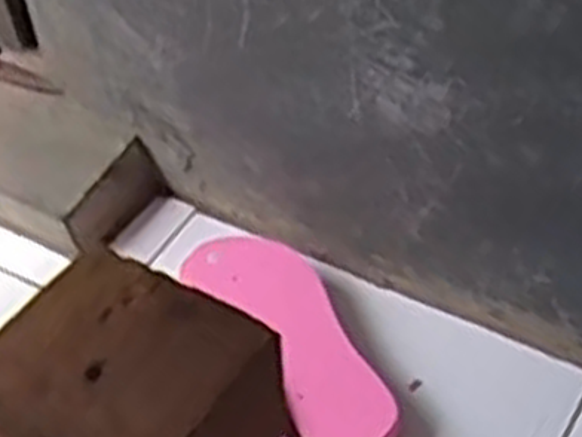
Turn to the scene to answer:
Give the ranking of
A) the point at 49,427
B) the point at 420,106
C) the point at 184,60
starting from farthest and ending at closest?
the point at 184,60
the point at 420,106
the point at 49,427

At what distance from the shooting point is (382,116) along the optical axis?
85.5 cm

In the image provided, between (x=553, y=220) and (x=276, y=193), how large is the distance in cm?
27.0

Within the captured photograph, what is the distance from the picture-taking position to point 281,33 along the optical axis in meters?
0.859

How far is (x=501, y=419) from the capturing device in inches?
35.12

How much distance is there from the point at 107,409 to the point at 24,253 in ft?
2.718

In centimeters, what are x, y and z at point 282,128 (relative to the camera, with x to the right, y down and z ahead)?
(-0.6, -7.3, 93.8)

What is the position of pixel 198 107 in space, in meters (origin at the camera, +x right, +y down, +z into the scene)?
(-0.078, -0.093, 0.985)

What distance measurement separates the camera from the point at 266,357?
0.258m

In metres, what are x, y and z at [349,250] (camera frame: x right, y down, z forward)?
(0.050, 0.027, 0.993)

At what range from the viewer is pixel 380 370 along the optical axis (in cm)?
90.4

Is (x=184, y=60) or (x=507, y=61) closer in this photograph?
(x=507, y=61)

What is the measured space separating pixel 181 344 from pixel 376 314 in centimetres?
70.6

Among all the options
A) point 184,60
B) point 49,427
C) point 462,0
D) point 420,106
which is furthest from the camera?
point 184,60

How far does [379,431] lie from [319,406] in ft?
0.164

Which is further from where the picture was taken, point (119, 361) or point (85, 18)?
point (85, 18)

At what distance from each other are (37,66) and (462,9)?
50.9 cm

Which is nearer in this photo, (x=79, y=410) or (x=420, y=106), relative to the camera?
(x=79, y=410)

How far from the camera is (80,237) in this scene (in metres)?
1.021

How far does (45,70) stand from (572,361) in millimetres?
555

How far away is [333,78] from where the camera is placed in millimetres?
858

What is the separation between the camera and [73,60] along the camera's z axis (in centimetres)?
104.0

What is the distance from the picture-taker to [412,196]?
2.945ft
